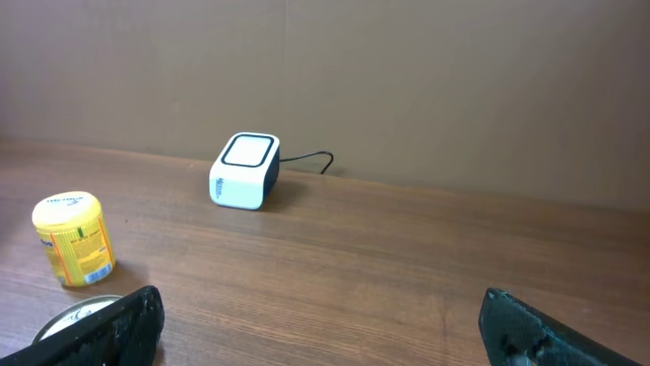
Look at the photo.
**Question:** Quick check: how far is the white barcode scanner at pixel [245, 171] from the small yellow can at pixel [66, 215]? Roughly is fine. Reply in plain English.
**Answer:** The white barcode scanner at pixel [245, 171] and the small yellow can at pixel [66, 215] are 23 cm apart.

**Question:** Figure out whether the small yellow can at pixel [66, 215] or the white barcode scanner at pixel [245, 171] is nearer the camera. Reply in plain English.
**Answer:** In the depth comparison of the white barcode scanner at pixel [245, 171] and the small yellow can at pixel [66, 215], the closer one is the small yellow can.

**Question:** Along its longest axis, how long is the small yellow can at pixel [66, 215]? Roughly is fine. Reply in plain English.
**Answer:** The real-world length of the small yellow can at pixel [66, 215] comes to approximately 10 cm.

